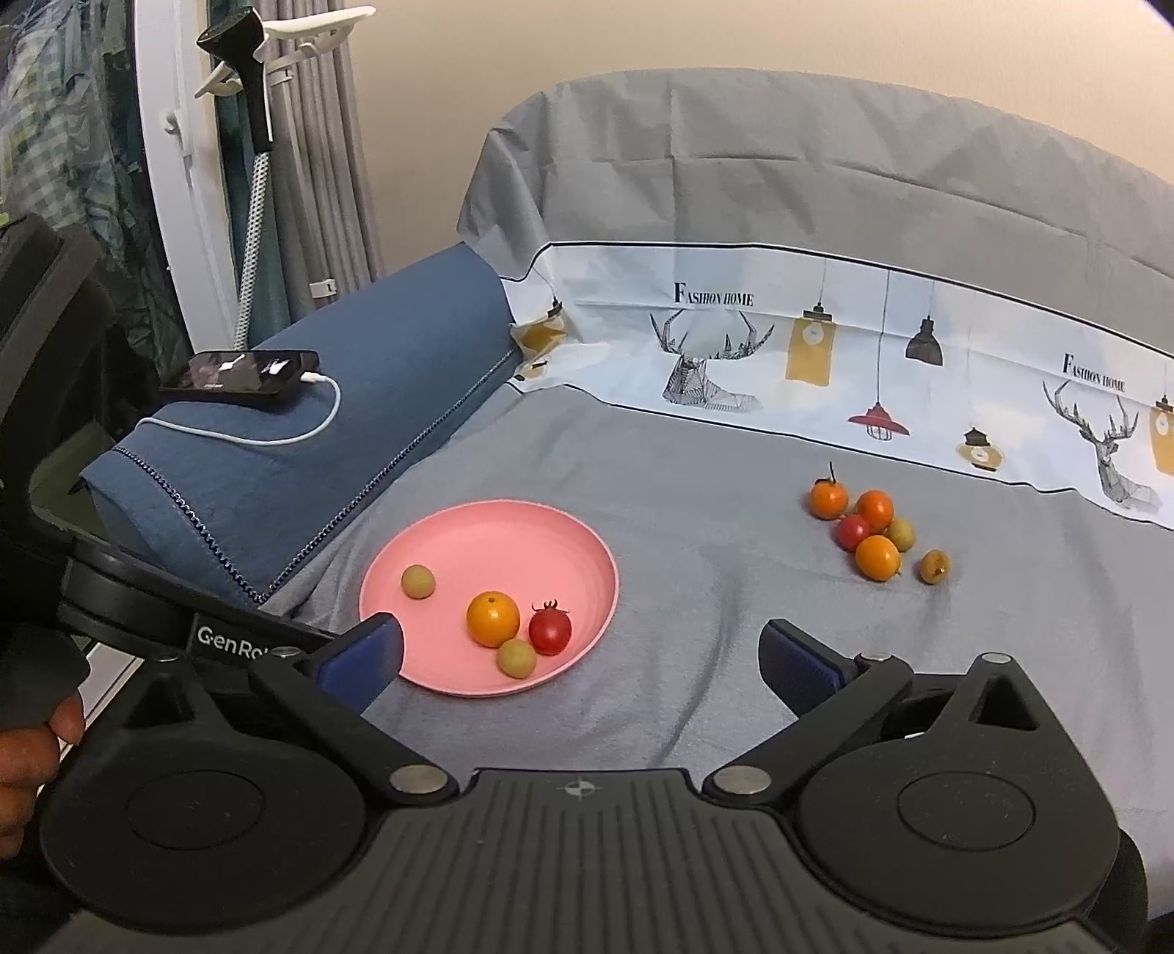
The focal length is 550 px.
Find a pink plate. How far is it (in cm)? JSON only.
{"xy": [507, 533], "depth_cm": 47.7}
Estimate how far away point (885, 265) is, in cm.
61.1
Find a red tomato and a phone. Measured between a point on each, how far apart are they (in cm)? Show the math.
Red tomato: pixel (549, 630), depth ≈ 37.4 cm
Phone: pixel (243, 373), depth ≈ 41.0 cm
Gap across the image ≈ 34.2 cm
Depth gap = 41.0 - 37.4 = 3.6 cm
Distance = sqrt(gap across the image^2 + depth gap^2) = sqrt(34.2^2 + 3.6^2) = 34.4 cm
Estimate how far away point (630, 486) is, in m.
0.542
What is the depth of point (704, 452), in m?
0.584
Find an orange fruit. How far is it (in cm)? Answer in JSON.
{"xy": [494, 618], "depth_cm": 37.1}
